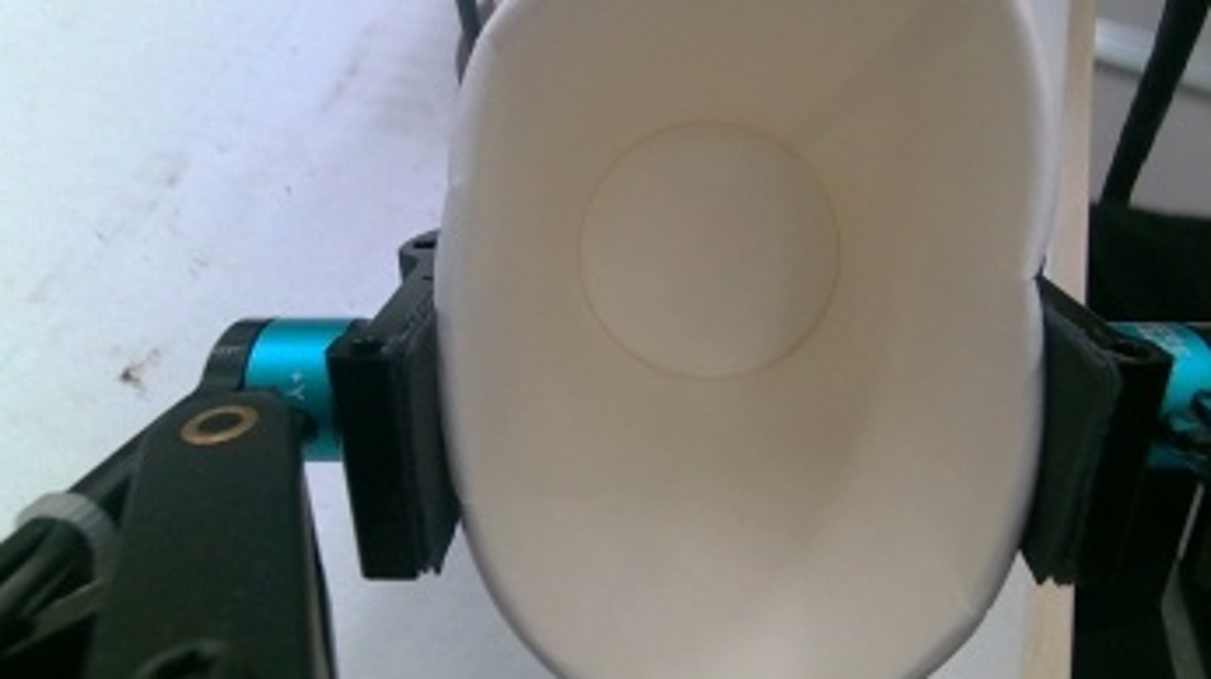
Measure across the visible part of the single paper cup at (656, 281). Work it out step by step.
Physical size ≈ 6.6 cm
Edges: (439, 281), (1034, 281)
Apparent size = 1034 - 439 = 595 px
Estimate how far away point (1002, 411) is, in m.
0.083
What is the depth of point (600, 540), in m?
0.096
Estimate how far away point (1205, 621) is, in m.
0.065
